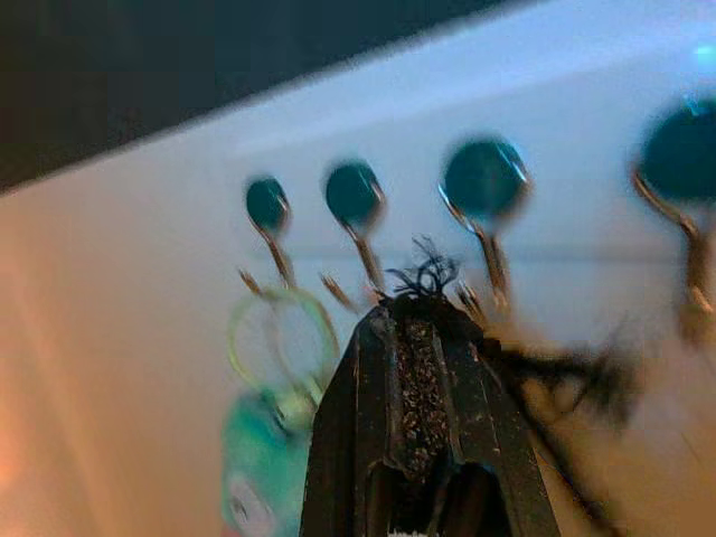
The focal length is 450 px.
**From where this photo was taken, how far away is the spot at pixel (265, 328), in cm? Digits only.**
18.5

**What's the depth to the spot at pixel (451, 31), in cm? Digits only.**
11.0

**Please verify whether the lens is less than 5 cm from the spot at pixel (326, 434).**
No.

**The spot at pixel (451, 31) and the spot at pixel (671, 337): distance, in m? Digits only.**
0.085

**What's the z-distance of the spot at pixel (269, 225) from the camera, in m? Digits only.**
0.166

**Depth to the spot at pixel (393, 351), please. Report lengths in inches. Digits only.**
3.3

